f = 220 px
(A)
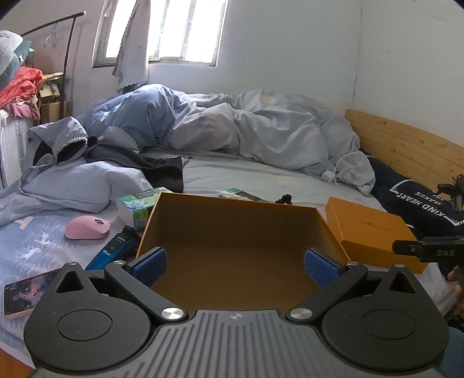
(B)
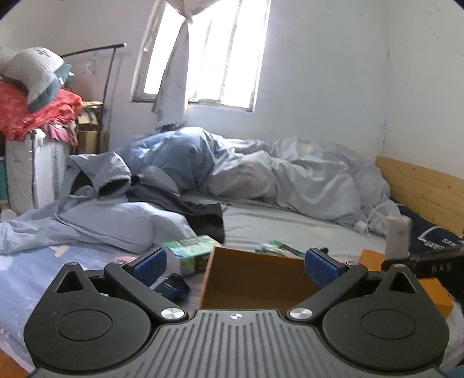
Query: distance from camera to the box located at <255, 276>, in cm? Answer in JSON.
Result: {"estimate_cm": 34.5}
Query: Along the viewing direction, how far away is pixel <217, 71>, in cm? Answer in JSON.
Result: {"estimate_cm": 126.8}
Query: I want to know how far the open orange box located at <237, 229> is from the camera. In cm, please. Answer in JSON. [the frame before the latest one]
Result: {"estimate_cm": 35.7}
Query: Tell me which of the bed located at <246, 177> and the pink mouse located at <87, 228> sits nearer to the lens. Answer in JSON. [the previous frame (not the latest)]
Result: {"estimate": "pink mouse"}
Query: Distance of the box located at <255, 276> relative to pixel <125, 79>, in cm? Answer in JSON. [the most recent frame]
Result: {"estimate_cm": 148.7}
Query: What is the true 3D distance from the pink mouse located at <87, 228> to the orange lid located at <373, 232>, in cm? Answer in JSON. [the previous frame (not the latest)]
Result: {"estimate_cm": 59.8}
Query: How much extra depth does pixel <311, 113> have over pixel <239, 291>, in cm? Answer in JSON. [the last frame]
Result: {"estimate_cm": 92.0}
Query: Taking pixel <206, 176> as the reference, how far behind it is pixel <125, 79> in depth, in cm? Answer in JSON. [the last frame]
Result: {"estimate_cm": 27.4}
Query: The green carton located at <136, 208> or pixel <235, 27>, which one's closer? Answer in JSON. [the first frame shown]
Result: {"estimate": "green carton located at <136, 208>"}
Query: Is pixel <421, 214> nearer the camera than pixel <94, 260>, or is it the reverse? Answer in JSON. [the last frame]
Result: {"estimate": "pixel <94, 260>"}
